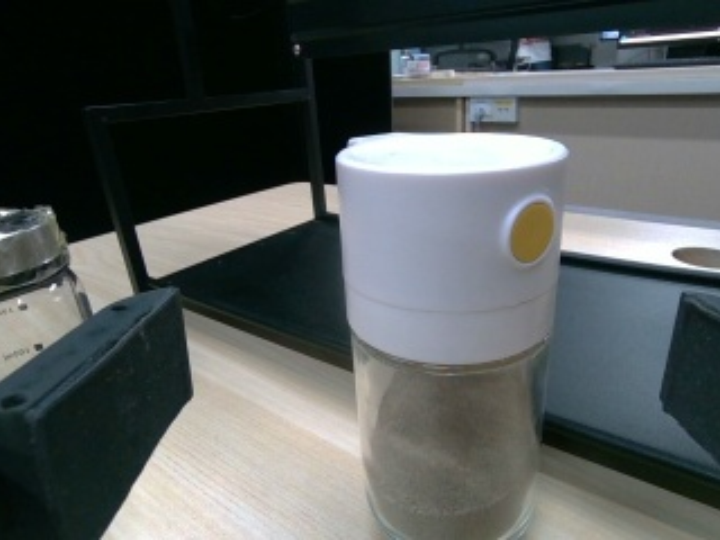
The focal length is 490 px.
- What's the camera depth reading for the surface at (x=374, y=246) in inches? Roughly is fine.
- 5 inches
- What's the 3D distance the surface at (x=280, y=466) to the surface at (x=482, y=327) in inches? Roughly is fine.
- 5 inches
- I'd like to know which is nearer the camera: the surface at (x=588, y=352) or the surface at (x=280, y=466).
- the surface at (x=280, y=466)
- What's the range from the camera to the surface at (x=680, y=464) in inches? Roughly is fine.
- 7 inches
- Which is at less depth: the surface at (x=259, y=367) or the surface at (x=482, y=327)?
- the surface at (x=482, y=327)
